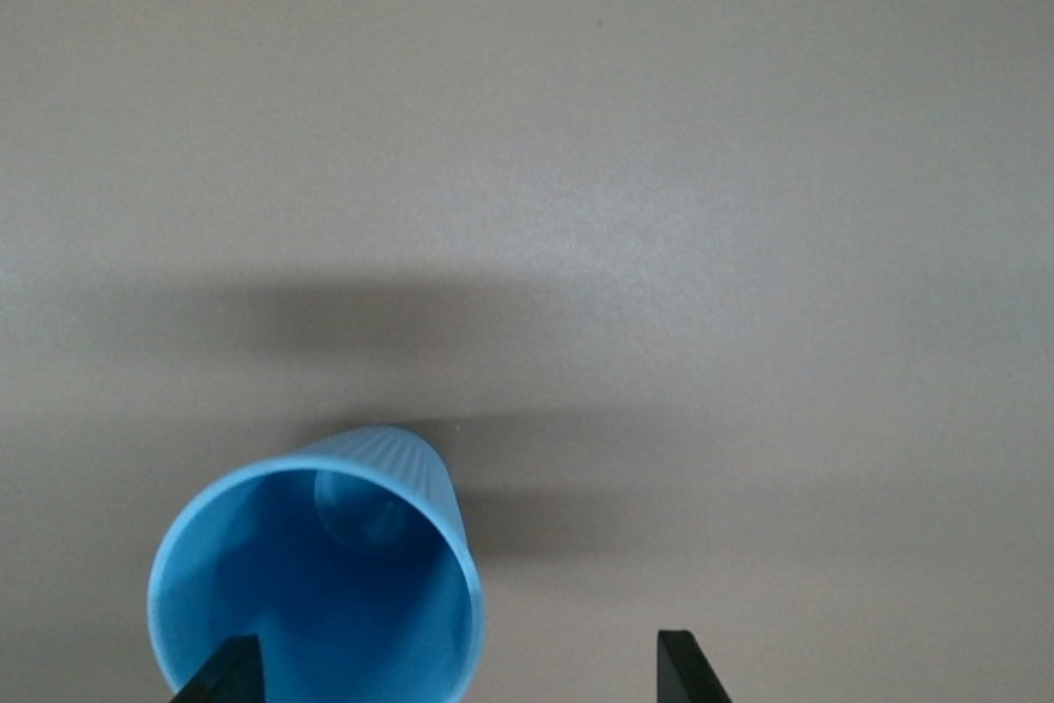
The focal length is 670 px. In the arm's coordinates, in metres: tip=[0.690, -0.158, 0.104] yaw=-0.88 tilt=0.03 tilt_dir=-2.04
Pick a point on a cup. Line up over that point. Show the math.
Cup: at (324, 549)
Where the gripper would land: (460, 642)
Gap right in the picture: about -0.058 m
Gap up in the picture: about -0.013 m, ignoring height (the point only appears above the landing spot because of the viewpoint)
Picture right, in the arm's axes = (cos(yaw), sin(yaw)) = (cos(-0.88), sin(-0.88)) = (0.637, -0.771)
Picture up, in the arm's axes = (-sin(yaw), cos(yaw)) = (0.771, 0.637)
Move = gap right * picture right + gap up * picture up = -0.058 * (0.637, -0.771) + (-0.013) * (0.771, 0.637) = (-0.047, 0.036) m
New position = tip + move = (0.690, -0.158) + (-0.047, 0.036) = (0.643, -0.122) m
Length of the move = sqrt((-0.047)^2 + 0.036^2) = 0.059 m
Lined up to begin with (within 0.02 m)? 0.059 >= 0.02, so no
